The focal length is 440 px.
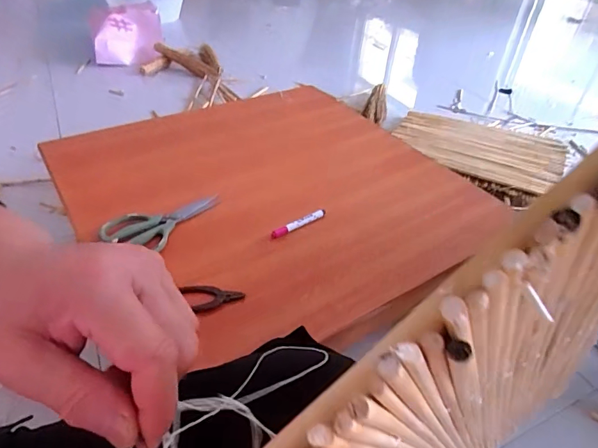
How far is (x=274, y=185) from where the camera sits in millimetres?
834

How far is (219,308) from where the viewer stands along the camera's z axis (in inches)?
23.49

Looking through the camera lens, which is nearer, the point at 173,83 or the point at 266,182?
the point at 266,182

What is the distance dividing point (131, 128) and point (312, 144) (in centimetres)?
40.4

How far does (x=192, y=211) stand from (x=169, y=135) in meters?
0.29

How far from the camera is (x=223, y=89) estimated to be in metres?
1.81

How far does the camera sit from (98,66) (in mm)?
1922

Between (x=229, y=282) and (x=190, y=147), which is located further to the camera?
(x=190, y=147)

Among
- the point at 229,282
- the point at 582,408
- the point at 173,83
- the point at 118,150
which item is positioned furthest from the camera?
the point at 173,83

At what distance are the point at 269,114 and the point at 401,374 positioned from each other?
3.203 ft

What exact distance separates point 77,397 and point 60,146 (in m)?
0.87

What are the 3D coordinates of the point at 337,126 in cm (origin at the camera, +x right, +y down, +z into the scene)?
(9.2, -23.1, 104.0)

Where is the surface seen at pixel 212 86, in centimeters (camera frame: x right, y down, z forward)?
(-36.3, -57.9, 184.9)

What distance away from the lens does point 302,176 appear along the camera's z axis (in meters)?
0.85

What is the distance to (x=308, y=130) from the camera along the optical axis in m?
1.01

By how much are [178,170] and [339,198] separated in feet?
1.11

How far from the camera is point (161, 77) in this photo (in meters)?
1.93

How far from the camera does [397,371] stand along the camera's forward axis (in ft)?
0.37

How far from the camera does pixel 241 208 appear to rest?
779 mm

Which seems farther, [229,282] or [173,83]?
[173,83]

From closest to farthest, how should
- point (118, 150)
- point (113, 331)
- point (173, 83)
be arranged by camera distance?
point (113, 331) < point (118, 150) < point (173, 83)

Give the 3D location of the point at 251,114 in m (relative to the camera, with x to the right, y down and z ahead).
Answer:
(-0.111, -0.255, 1.024)

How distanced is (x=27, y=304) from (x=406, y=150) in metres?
0.86
